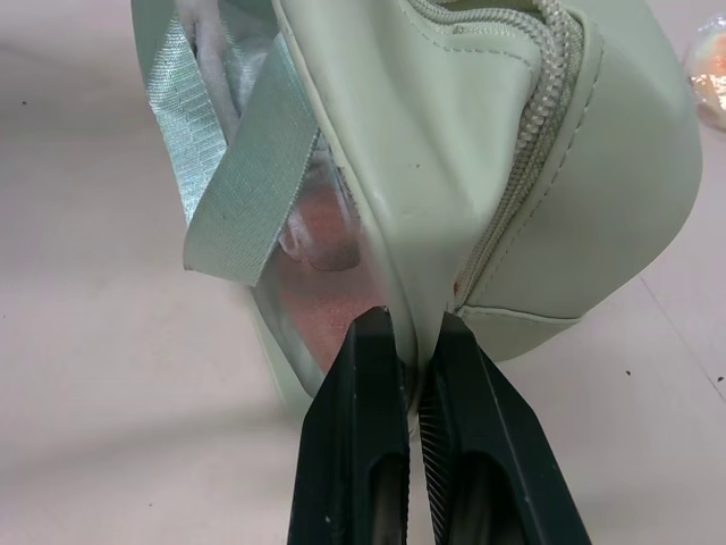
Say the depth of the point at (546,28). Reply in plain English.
The point at (546,28) appears at a camera distance of 7.9 centimetres.
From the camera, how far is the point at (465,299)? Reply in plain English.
The point at (465,299) is at a depth of 11.8 centimetres.
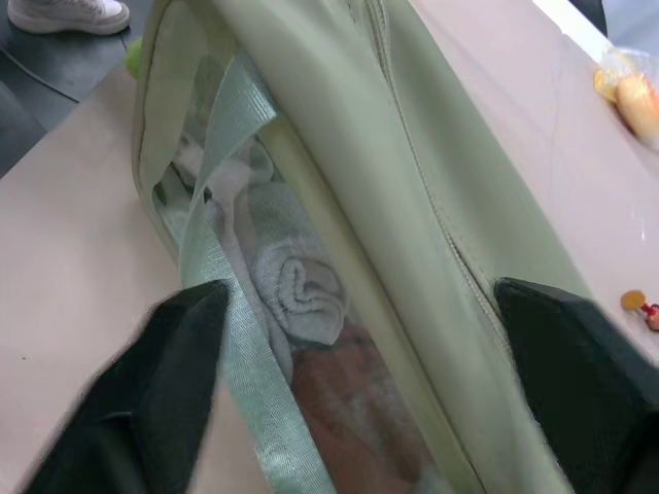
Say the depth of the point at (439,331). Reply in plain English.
The point at (439,331) appears at a camera distance of 8.6 centimetres.
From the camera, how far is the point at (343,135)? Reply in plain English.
The point at (343,135) is at a depth of 8.8 centimetres.
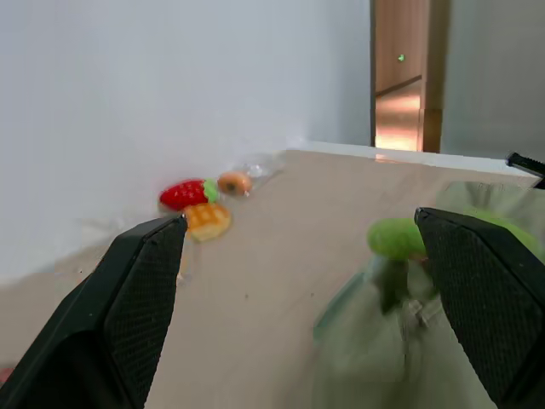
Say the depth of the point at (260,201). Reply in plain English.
The point at (260,201) appears at a camera distance of 66.2 centimetres.
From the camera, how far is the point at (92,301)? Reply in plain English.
The point at (92,301) is at a depth of 6.1 centimetres.
